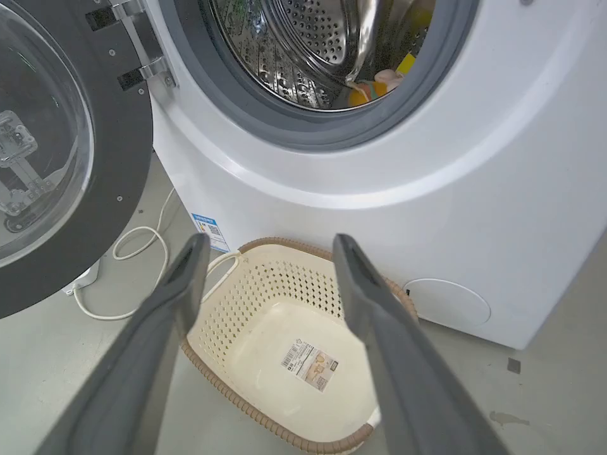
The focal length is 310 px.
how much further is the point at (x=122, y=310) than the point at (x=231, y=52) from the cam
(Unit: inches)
Approximately 9 in.
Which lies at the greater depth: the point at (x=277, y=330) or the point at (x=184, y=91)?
The point at (x=277, y=330).
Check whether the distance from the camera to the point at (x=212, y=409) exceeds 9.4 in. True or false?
True.
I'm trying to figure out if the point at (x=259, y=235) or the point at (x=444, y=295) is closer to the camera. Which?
The point at (x=444, y=295).
